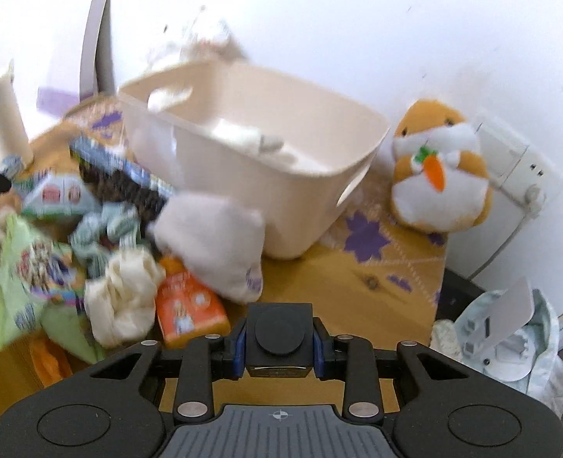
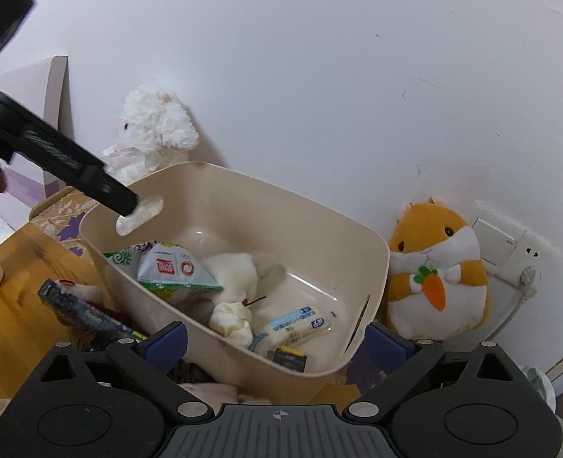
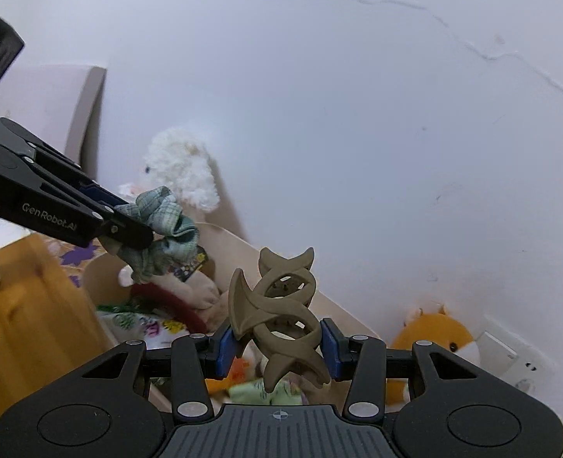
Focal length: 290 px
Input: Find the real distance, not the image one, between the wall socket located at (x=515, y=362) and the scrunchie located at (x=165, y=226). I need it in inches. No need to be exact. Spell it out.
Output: Eighteen inches
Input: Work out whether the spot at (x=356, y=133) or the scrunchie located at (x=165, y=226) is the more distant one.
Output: The spot at (x=356, y=133)
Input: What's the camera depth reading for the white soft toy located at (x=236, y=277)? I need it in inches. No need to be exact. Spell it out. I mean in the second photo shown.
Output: Twelve inches
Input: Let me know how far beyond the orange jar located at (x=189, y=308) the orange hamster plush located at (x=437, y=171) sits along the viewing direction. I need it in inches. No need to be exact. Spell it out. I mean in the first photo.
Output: Four inches
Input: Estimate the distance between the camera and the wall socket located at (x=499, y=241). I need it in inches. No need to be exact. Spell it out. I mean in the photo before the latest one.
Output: Twelve inches
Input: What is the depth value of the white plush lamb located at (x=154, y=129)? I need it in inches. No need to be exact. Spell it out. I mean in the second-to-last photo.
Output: Thirteen inches
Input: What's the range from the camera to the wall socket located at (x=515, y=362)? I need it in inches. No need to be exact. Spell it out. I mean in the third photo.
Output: Eleven inches
